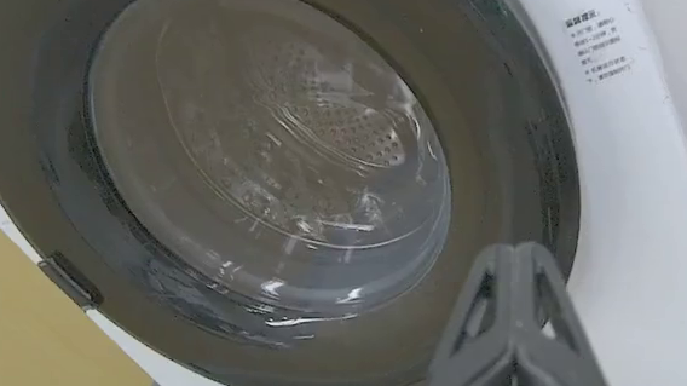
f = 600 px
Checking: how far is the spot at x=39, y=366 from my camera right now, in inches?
48.0 in.

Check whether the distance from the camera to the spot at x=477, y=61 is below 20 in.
Yep.

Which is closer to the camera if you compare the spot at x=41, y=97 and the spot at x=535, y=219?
The spot at x=535, y=219.

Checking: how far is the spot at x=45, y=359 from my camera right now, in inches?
48.3 in.

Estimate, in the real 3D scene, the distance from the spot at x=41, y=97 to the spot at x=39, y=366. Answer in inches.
33.7 in.

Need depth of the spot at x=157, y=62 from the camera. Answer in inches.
20.3 in.

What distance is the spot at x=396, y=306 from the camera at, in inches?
20.8 in.

